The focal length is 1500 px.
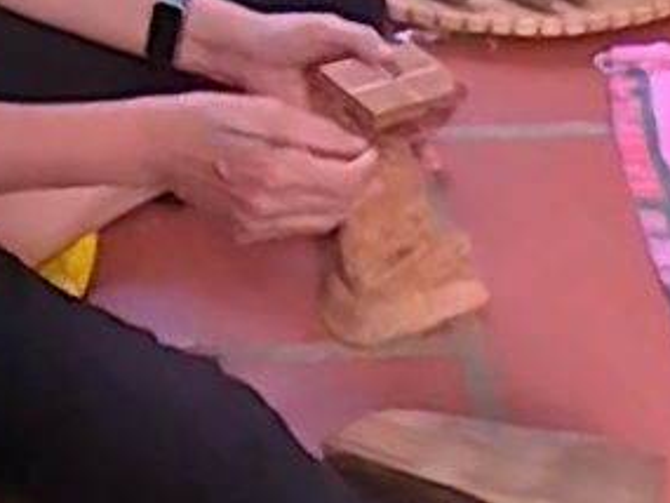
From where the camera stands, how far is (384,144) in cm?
95.6

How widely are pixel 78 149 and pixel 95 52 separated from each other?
222 mm

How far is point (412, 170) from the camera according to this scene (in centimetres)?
102.0

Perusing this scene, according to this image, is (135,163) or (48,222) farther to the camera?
(48,222)

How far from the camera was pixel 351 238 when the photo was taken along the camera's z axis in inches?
39.23

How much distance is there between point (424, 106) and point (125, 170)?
0.215 metres

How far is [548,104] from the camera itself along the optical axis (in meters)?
1.229

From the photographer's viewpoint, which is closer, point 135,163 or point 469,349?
point 135,163

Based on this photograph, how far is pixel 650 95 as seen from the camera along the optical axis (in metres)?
1.248

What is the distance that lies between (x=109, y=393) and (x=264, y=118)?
167 mm

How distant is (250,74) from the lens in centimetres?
101.9

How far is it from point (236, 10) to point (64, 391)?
351 mm

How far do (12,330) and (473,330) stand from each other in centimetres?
35.8

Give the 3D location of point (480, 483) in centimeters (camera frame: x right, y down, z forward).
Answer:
(8.4, 13.3, 85.3)

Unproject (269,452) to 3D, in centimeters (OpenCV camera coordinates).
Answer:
(-3.3, 10.0, 74.8)

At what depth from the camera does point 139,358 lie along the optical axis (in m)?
0.774

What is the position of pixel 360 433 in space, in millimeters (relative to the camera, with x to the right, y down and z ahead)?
(15, 103, 848)

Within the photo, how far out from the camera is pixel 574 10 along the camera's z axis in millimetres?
1328

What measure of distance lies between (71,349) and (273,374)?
0.816 feet

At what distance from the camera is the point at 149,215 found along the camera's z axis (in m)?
1.082
